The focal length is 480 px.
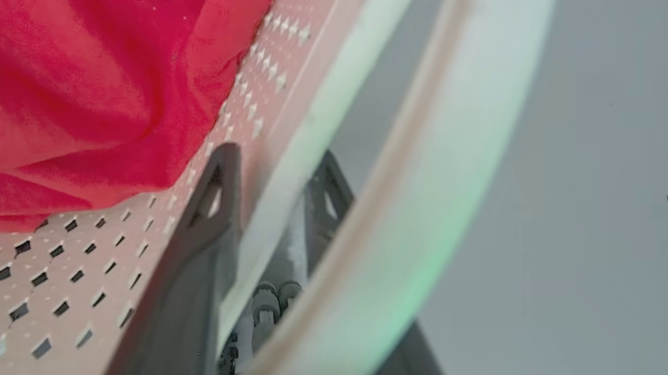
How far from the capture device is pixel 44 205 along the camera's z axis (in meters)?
0.164

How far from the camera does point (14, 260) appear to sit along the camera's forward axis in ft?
0.526

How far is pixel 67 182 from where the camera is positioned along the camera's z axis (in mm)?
162

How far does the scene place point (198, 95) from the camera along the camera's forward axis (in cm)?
17.0

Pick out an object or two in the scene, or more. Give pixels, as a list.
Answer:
- white handle (488,76)

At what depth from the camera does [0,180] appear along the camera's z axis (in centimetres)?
15.3

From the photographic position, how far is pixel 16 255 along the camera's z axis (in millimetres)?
163

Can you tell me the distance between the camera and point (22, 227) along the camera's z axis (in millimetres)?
167

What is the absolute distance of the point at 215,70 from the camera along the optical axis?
0.167m
